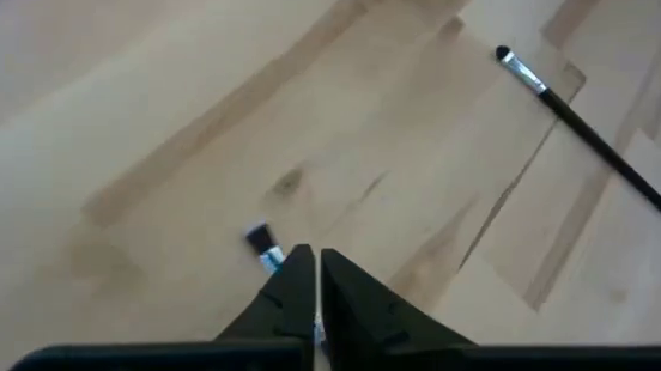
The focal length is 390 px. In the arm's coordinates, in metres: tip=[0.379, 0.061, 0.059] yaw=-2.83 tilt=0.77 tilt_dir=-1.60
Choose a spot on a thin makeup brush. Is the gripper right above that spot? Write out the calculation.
Thin makeup brush: at (262, 247)
Spot straight below the gripper: (272, 288)
Gap right in the picture ≈ -0.005 m
Gap up in the picture ≈ 0.016 m
Picture right, in the arm's axes = (cos(yaw), sin(yaw)) = (cos(-2.83), sin(-2.83)) = (-0.952, -0.307)
Picture up, in the arm's axes = (-sin(yaw), cos(yaw)) = (0.307, -0.952)
Move = gap right * picture right + gap up * picture up = -0.005 * (-0.952, -0.307) + 0.016 * (0.307, -0.952) = (0.010, -0.014) m
New position = tip + move = (0.379, 0.061) + (0.010, -0.014) = (0.389, 0.047) m
Length of the move = sqrt(0.010^2 + (-0.014)^2) = 0.017 m
Lined up (within 0.02 m)? 0.017 < 0.02, so yes
